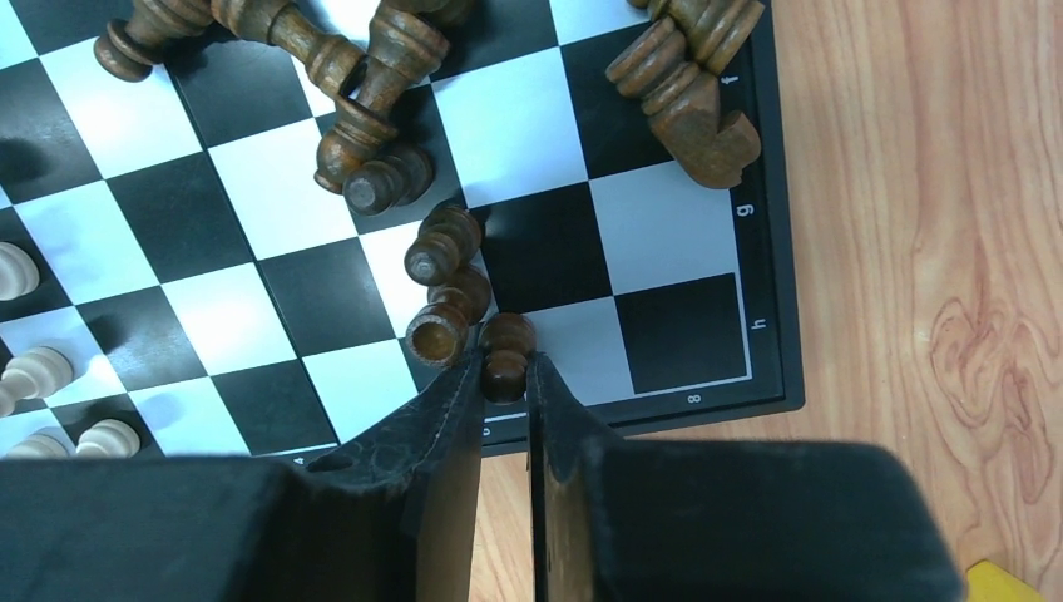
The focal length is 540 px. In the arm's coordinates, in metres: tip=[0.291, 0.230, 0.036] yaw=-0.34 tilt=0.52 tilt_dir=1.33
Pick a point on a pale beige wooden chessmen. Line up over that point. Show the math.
Pale beige wooden chessmen: pixel (38, 373)
Where the gripper would land: (504, 363)
Gap right in the image ≈ -0.146 m
Gap up in the image ≈ -0.008 m
Image right, in the arm's axes = (cos(yaw), sin(yaw)) = (cos(-0.34), sin(-0.34)) = (0.943, -0.333)
Image up, in the arm's axes = (-sin(yaw), cos(yaw)) = (0.333, 0.943)
Move = gap right × image right + gap up × image up = -0.146 × (0.943, -0.333) + (-0.008) × (0.333, 0.943) = (-0.140, 0.041) m
Goal = tip + move = (0.291, 0.230) + (-0.140, 0.041) = (0.151, 0.271) m
Distance to move = √((-0.140)² + 0.041²) = 0.146 m
Lined up before the move (within 0.02 m)? 0.146 ≥ 0.02, so no
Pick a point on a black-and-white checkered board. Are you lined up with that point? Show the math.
Black-and-white checkered board: pixel (227, 300)
Where the gripper would land: (504, 363)
Gap right in the image ≈ -0.083 m
Gap up in the image ≈ 0.015 m
Image right, in the arm's axes = (cos(yaw), sin(yaw)) = (cos(-0.34), sin(-0.34)) = (0.943, -0.333)
Image up, in the arm's axes = (-sin(yaw), cos(yaw)) = (0.333, 0.943)
Move = gap right × image right + gap up × image up = -0.083 × (0.943, -0.333) + 0.015 × (0.333, 0.943) = (-0.073, 0.042) m
Goal = tip + move = (0.291, 0.230) + (-0.073, 0.042) = (0.218, 0.272) m
Distance to move = √((-0.073)² + 0.042²) = 0.084 m
Lined up (within 0.02 m)? 0.084 ≥ 0.02, so no
